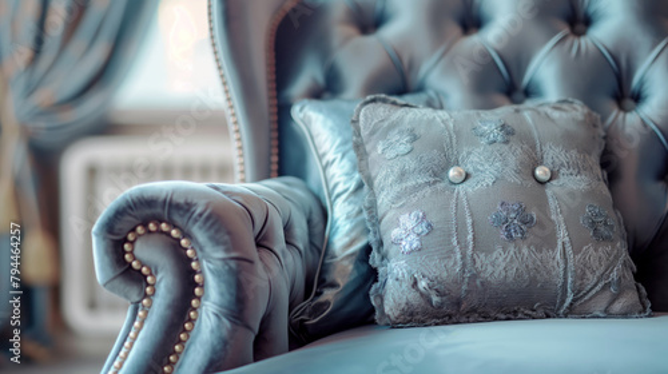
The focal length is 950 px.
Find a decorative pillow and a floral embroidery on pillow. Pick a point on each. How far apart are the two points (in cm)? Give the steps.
Decorative pillow: pixel (492, 214), depth: about 142.7 cm
Floral embroidery on pillow: pixel (512, 221), depth: about 141.9 cm
Gap in the image plane: about 3.0 cm
Depth gap = 142.7 - 141.9 = 0.8 cm
Distance = sqrt(gap in the image plane^2 + depth gap^2) = sqrt(3.0^2 + 0.8^2) = 3.1 cm
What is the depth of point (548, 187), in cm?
147.5
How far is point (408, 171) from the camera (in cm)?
147.7
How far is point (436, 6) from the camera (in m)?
1.821
